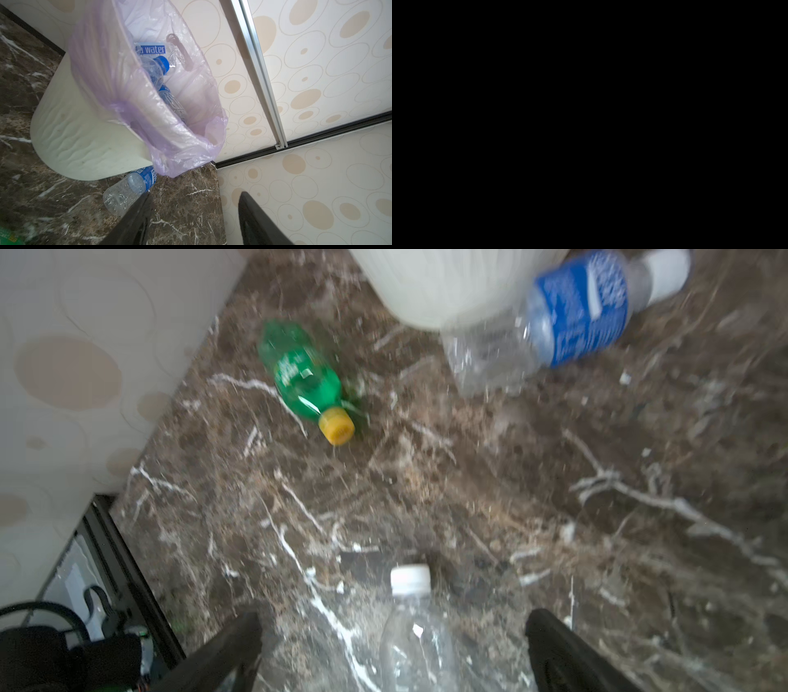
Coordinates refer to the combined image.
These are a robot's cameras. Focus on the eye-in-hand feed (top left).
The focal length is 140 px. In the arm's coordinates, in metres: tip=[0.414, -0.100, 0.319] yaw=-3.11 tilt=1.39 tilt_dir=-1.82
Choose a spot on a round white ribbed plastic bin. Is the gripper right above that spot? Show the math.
Round white ribbed plastic bin: pixel (85, 138)
Going straight down, the gripper lands at: (30, 239)
Gap right in the image: about -0.046 m, after correcting for the viewing angle (in raw pixels, the point is right of the landing spot)
Gap up in the image: about 0.084 m
Image right, in the arm's axes = (cos(yaw), sin(yaw)) = (cos(-3.11), sin(-3.11)) = (-1.000, -0.032)
Image up, in the arm's axes = (-sin(yaw), cos(yaw)) = (0.032, -1.000)
Move = gap right * image right + gap up * image up = -0.046 * (-1.000, -0.032) + 0.084 * (0.032, -1.000) = (0.049, -0.083) m
Target = tip + move = (0.414, -0.100) + (0.049, -0.083) = (0.463, -0.183) m
Distance to move = sqrt(0.049^2 + (-0.083)^2) = 0.096 m
Lined up (within 0.02 m)? 0.096 >= 0.02, so no
